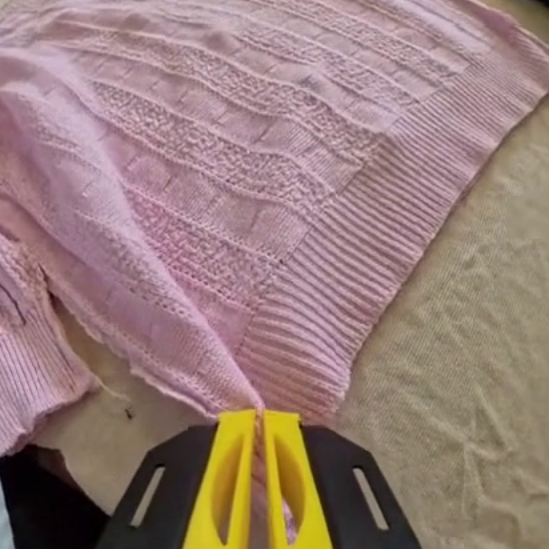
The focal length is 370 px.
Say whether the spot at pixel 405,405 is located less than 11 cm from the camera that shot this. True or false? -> False
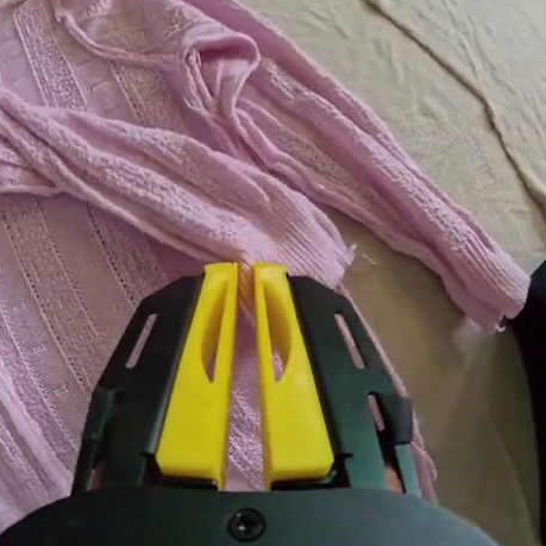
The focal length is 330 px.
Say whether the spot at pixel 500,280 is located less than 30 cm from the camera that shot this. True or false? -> True
